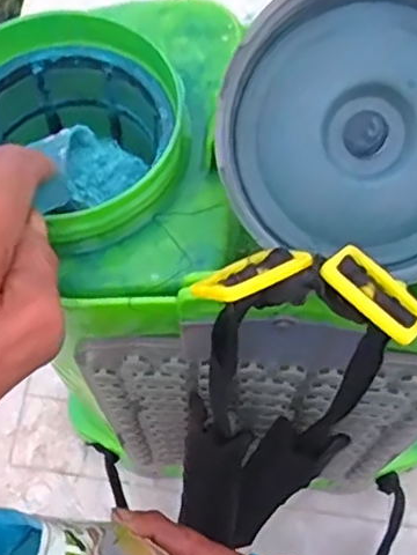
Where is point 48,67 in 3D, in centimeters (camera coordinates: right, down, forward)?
(-8.4, -10.8, 37.5)

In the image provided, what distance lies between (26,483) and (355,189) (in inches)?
20.83

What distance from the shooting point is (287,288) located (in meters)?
0.273

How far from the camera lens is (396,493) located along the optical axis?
0.653 m

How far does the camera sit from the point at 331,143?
319mm

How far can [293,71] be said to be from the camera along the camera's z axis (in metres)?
0.317

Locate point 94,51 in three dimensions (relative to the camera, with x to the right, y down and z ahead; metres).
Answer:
(-0.059, -0.113, 0.369)

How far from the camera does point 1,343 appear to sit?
0.237 m

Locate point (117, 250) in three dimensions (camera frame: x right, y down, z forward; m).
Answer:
(-0.043, -0.012, 0.328)

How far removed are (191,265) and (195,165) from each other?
0.171 feet

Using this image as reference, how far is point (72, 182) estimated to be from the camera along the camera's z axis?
343 mm

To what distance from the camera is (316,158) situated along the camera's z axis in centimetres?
31.9

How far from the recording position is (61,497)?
0.696 m

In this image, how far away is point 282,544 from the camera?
0.693m
